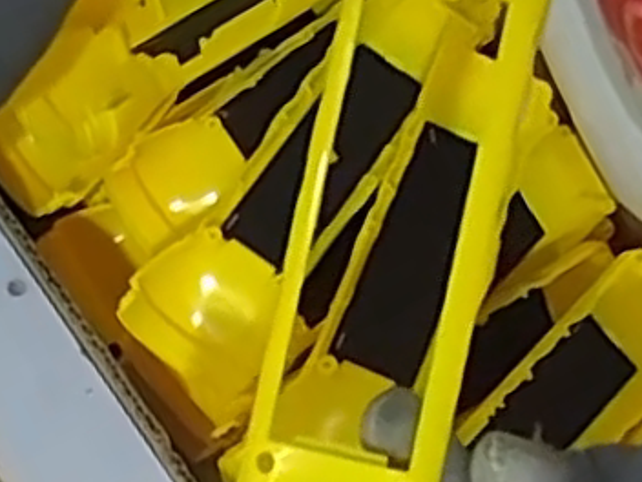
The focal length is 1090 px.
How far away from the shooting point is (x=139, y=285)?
0.357 meters

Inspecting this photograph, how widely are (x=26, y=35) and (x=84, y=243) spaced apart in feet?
0.415

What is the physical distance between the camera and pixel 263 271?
0.376 meters

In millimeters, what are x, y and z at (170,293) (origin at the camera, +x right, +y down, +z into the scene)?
(-51, 18, 363)

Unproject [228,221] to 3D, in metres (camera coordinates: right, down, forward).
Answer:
(-0.033, -0.007, 0.382)

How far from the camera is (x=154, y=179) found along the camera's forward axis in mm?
382

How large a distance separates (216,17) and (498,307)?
0.146 meters

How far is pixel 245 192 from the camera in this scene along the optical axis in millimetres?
385

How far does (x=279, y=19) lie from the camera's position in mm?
372

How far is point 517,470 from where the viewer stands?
206mm

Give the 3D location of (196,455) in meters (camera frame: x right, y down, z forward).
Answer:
(-0.045, 0.077, 0.386)

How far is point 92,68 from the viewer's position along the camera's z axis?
14.62 inches

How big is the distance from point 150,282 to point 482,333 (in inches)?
4.64

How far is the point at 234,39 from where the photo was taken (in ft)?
1.187

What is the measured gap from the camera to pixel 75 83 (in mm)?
370
